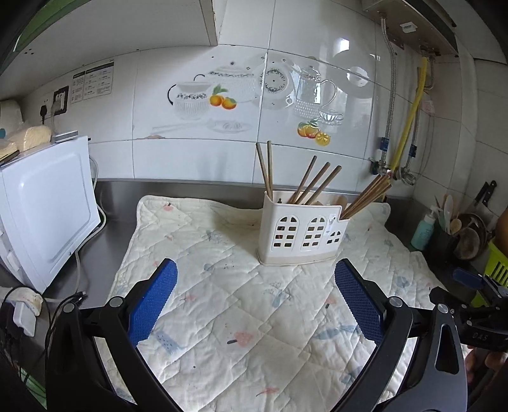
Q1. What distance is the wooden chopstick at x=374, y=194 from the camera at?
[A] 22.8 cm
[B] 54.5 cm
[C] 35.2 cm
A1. [C] 35.2 cm

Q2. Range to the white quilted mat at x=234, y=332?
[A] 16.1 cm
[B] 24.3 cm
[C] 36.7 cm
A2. [B] 24.3 cm

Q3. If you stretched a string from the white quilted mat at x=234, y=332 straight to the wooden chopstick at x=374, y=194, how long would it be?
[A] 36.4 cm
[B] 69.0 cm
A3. [A] 36.4 cm

